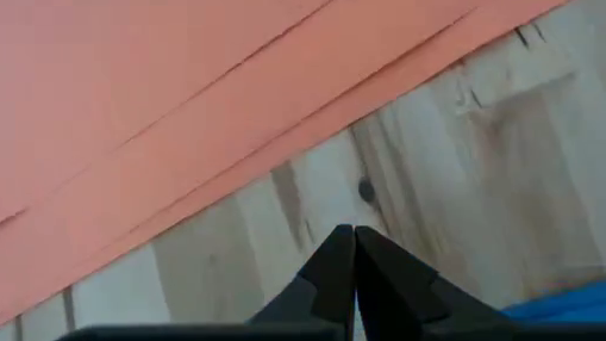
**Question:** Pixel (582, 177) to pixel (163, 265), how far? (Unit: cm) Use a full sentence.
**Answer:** The real-world distance between pixel (582, 177) and pixel (163, 265) is approximately 15.7 centimeters.

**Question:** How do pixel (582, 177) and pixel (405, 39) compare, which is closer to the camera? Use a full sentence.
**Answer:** Between pixel (582, 177) and pixel (405, 39), the one closer to the camera is pixel (582, 177).

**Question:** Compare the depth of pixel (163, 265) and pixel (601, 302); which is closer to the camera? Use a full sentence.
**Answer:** Of pixel (163, 265) and pixel (601, 302), nearest the camera position is pixel (601, 302).

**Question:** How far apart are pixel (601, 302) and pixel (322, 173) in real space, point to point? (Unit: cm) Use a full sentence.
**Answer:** The distance of pixel (601, 302) from pixel (322, 173) is about 9.7 centimeters.

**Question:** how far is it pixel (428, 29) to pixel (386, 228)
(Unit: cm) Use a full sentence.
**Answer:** A straight line from pixel (428, 29) to pixel (386, 228) would be 7.3 centimeters long.

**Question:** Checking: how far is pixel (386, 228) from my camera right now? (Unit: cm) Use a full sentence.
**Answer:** The distance from the camera to pixel (386, 228) is 13.4 centimeters.

